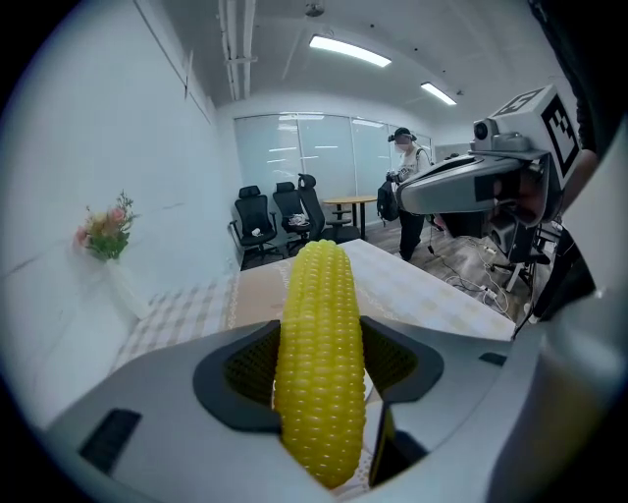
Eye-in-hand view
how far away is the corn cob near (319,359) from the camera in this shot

The corn cob near (319,359) sits about 6.0 centimeters away.

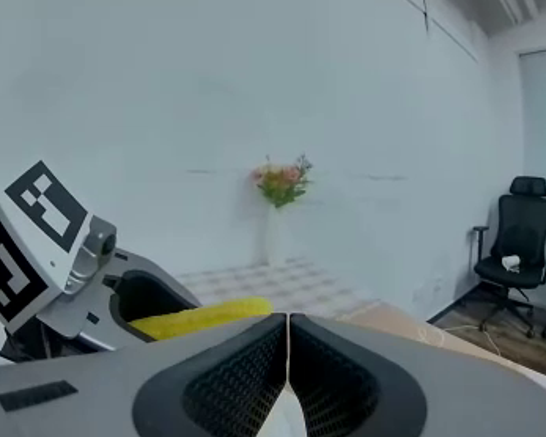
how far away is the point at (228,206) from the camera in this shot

The point at (228,206) sits about 74.7 centimeters away.

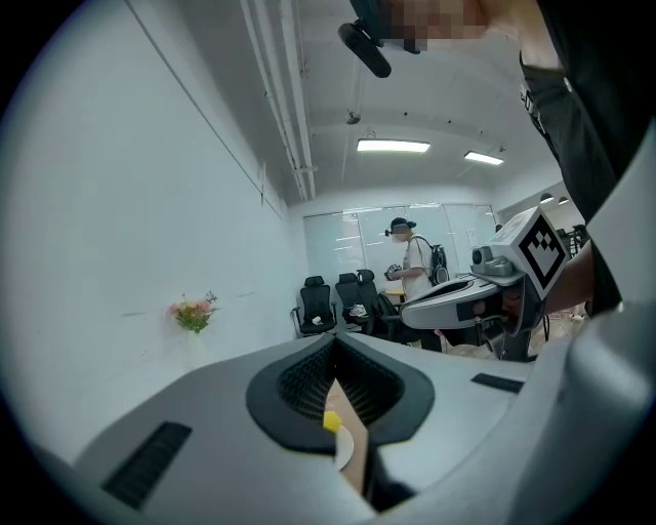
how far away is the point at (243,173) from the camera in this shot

The point at (243,173) sits about 116.5 centimeters away.

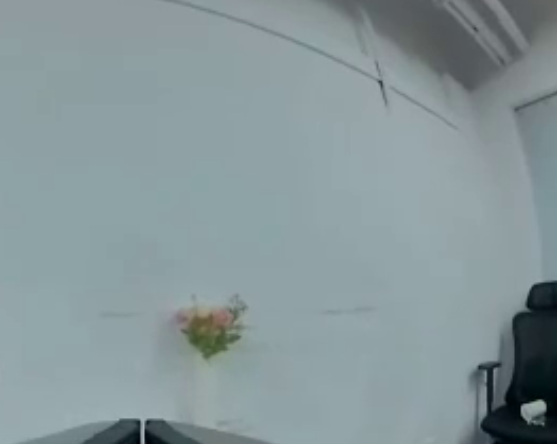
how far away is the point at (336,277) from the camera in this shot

The point at (336,277) sits about 115.7 centimeters away.

